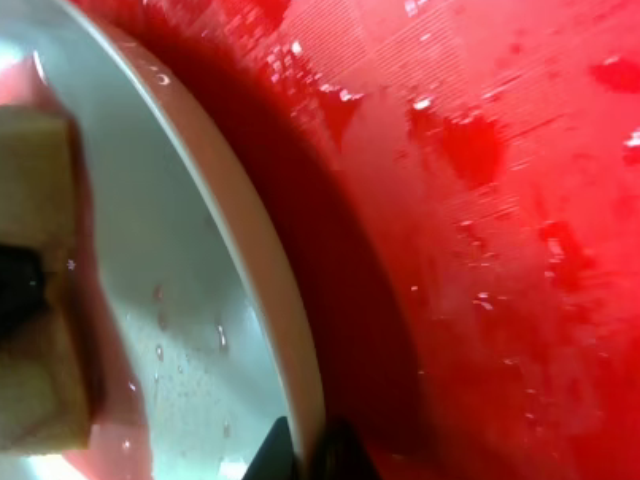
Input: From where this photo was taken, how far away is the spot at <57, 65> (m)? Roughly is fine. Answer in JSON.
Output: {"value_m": 0.12}
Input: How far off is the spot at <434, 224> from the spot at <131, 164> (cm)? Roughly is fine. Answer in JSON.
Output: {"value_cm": 7}
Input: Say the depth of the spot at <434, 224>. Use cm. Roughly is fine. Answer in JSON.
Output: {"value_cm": 8}
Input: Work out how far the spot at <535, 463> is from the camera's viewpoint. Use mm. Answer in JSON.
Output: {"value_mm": 77}
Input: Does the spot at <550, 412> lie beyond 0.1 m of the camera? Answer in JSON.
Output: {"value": false}
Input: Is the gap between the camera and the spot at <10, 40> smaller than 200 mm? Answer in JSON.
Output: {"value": true}
